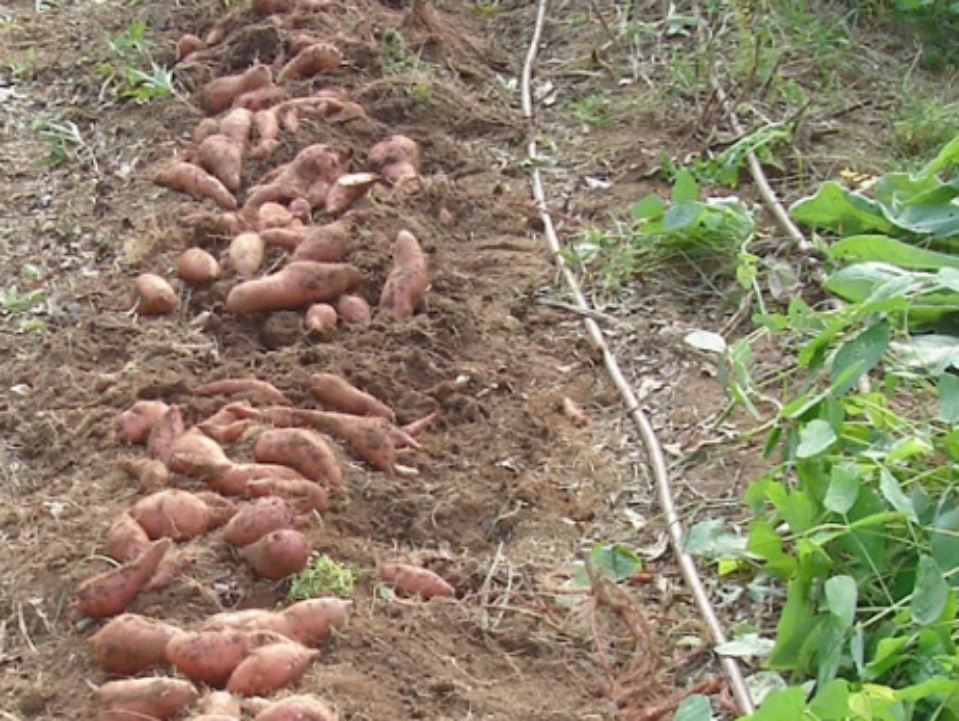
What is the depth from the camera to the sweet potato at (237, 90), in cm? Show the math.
Edge pixels: (196, 105), (272, 79)
Actual size parallel to the image plane: about 19.5 cm
Apparent size = sqrt((272 - 196)^2 + (105 - 79)^2) = 80 px
Focal length: about 2300 px
Distance from the camera = focal length * actual size / apparent size = 2300 * 19.5 / 80 = 560.6 cm
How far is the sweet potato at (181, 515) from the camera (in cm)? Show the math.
Edge pixels: (132, 506), (228, 517)
Actual size parallel to the image plane: about 16.2 cm
Apparent size = sqrt((228 - 132)^2 + (517 - 506)^2) = 97 px
Distance from the camera = focal length * actual size / apparent size = 2300 * 16.2 / 97 = 384.1 cm
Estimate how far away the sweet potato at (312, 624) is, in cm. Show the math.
Edge pixels: (280, 626), (352, 608)
Actual size parallel to the image plane: about 11.6 cm
Apparent size = sqrt((352 - 280)^2 + (626 - 608)^2) = 74 px
Distance from the camera = focal length * actual size / apparent size = 2300 * 11.6 / 74 = 360.5 cm
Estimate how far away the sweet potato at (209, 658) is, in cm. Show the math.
Edge pixels: (165, 653), (250, 653)
Actual size parallel to the image plane: about 12.7 cm
Apparent size = 250 - 165 = 85 px
Distance from the camera = focal length * actual size / apparent size = 2300 * 12.7 / 85 = 343.6 cm
